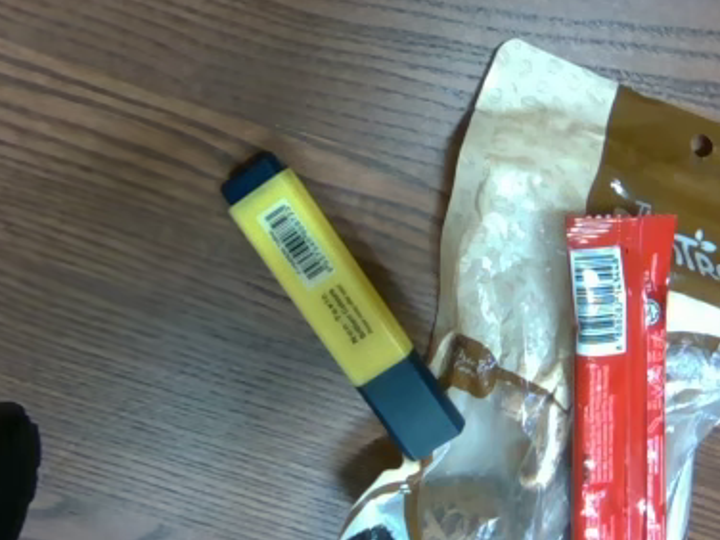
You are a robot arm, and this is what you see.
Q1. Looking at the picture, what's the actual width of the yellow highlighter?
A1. I'd put it at 2.4 centimetres.

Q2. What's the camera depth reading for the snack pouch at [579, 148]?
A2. I'd estimate 20.2 centimetres.

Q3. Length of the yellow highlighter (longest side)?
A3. It comes to about 11.6 centimetres.

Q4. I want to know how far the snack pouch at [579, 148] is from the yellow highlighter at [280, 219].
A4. I get 10.0 centimetres.

